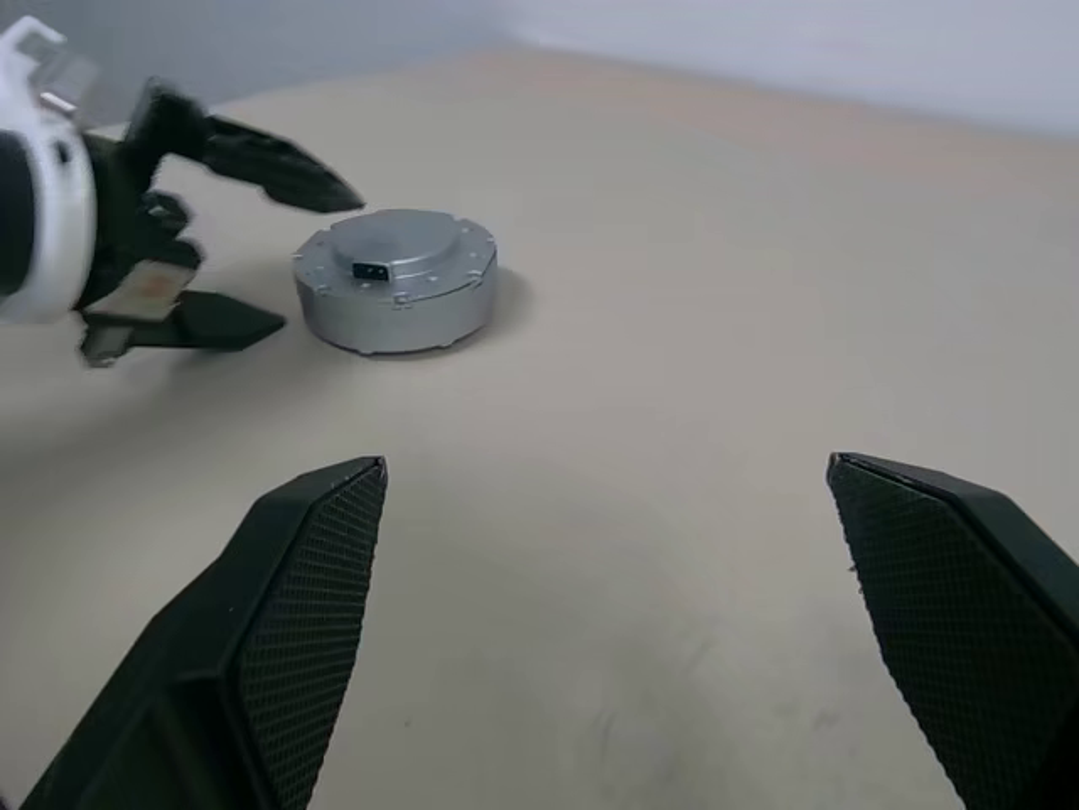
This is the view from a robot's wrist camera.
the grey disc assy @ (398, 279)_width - 8 centimeters
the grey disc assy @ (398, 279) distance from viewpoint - 28 centimeters
